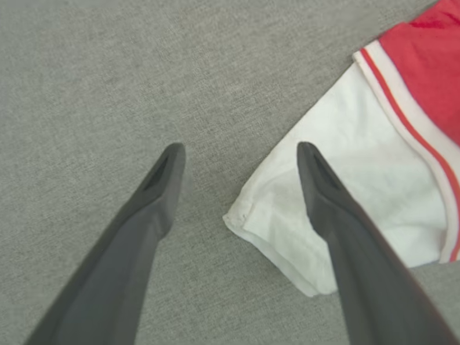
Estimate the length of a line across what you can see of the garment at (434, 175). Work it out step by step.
True size ~ 13.4 cm
Opposite edges: (399, 25), (455, 259)
Apparent size = sqrt((455 - 399)**2 + (259 - 25)**2) = 241 px
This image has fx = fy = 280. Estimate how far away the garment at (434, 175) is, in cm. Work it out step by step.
Depth = focal length * true size / apparent size = 280 * 13.4 / 241 = 15.6 cm
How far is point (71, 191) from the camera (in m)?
0.176
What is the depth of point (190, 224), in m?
0.169
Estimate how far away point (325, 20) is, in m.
0.172
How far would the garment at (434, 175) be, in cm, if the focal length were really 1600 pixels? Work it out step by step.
Depth = focal length * true size / apparent size = 1600 * 13.4 / 241 = 89.0 cm
